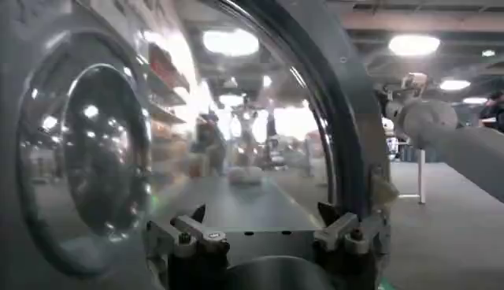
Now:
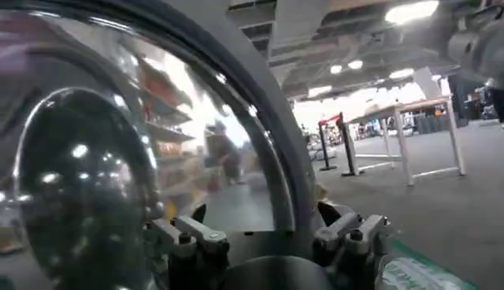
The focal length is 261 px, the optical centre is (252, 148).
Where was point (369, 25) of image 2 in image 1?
[374, 49]
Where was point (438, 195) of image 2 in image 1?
[395, 216]
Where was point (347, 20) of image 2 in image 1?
[354, 39]
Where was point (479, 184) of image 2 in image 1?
[432, 213]
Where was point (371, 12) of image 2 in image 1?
[377, 36]
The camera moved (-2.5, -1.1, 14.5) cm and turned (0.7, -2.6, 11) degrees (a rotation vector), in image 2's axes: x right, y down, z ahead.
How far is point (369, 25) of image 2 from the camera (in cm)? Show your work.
In image 1: (374, 49)
Lens distortion: small
Without the rotation = (374, 49) rotated by (-0.7, 2.6, -11) degrees = (367, 28)
Disparity in y = 28 − 25 = 3 px, too small to triangulate
Depth by eye ≈ 680.8 cm
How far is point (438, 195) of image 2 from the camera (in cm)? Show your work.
In image 1: (395, 216)
Lens distortion: small
Without the rotation = (395, 216) rotated by (-0.7, 2.6, -11) degrees = (422, 191)
Disparity in x = 422 − 438 = -16 px
Pixels from centre = 422 − 252 = 170 px
Depth = (focal length × move right − pixels from centre × move ahead) / disparity = (261 × (-2.5) − 170 × 14.5) / (-16) = (-652.5 − 2465) / (-16) = -3117.5 / (-16) = 194.8 cm
